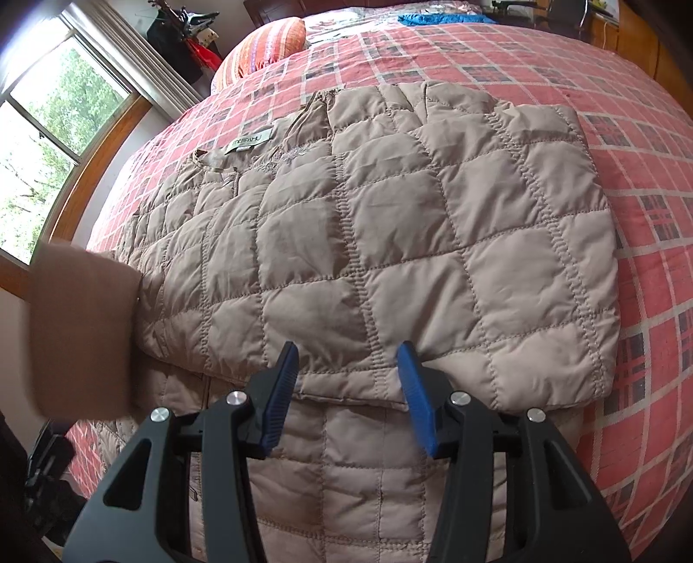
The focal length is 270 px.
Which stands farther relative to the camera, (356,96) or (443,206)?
(356,96)

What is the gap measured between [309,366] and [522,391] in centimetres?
10.5

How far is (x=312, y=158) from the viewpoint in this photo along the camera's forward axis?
0.629 ft

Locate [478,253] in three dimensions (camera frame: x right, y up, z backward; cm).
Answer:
(6.4, 1.4, -11.8)

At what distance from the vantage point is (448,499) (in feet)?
0.140

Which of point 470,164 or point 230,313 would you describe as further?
point 230,313

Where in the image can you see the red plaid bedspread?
(650,225)

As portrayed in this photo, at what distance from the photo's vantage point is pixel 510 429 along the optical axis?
0.062 m

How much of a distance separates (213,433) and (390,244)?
0.113 meters

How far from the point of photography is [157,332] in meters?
0.175

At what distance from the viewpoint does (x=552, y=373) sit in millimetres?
84

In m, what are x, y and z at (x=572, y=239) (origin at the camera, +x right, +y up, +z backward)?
(0.109, 0.021, -0.093)

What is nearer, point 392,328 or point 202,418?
point 202,418

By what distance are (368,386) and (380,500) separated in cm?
6.1

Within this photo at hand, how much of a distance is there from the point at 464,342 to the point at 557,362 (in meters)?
0.047

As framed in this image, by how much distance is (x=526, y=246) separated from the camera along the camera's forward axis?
0.105 m

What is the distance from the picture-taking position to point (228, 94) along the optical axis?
0.388 meters

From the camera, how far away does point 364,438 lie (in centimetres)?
11.2
